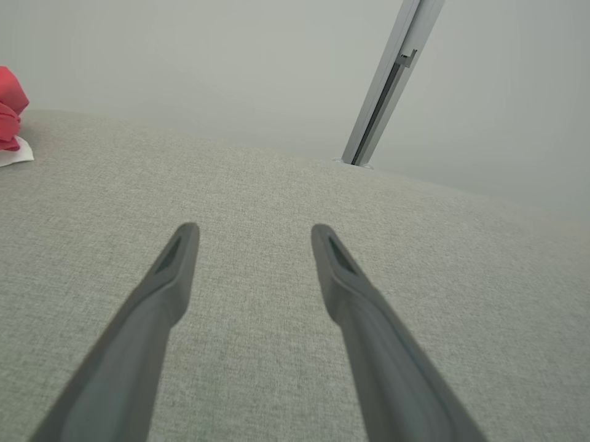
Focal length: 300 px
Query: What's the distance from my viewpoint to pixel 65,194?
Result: 23.5 cm
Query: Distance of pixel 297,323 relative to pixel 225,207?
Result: 12.8 cm
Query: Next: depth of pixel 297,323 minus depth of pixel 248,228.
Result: -5.9 cm
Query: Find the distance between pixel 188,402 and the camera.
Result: 14.8 cm
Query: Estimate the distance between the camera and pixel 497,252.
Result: 33.0 cm
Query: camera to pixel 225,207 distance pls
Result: 27.2 cm
